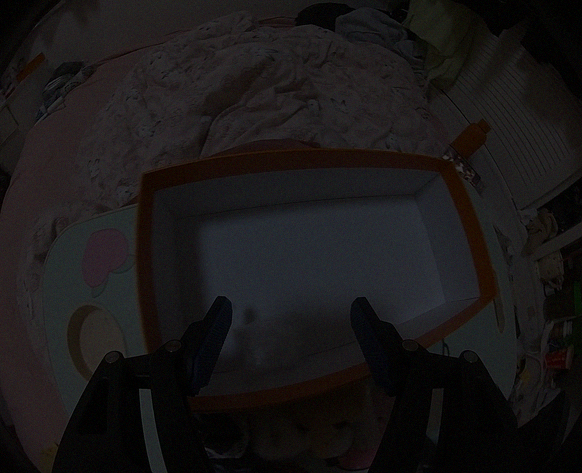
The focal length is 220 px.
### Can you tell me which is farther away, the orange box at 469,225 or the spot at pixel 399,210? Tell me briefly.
I'd go with the spot at pixel 399,210.

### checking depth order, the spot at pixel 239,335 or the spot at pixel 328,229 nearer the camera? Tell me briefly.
Pretty sure it's the spot at pixel 239,335.

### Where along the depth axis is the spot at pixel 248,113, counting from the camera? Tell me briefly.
369 millimetres from the camera.

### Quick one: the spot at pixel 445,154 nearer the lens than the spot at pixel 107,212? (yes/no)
no

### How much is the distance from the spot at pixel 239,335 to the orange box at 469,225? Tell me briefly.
approx 209 millimetres

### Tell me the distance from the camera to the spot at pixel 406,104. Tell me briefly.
The camera is 493 millimetres from the spot at pixel 406,104.

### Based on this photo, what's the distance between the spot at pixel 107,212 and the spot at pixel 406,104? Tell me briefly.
About 719 millimetres, straight-line.

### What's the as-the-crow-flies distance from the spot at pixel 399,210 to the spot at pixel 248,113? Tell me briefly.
Around 330 millimetres.

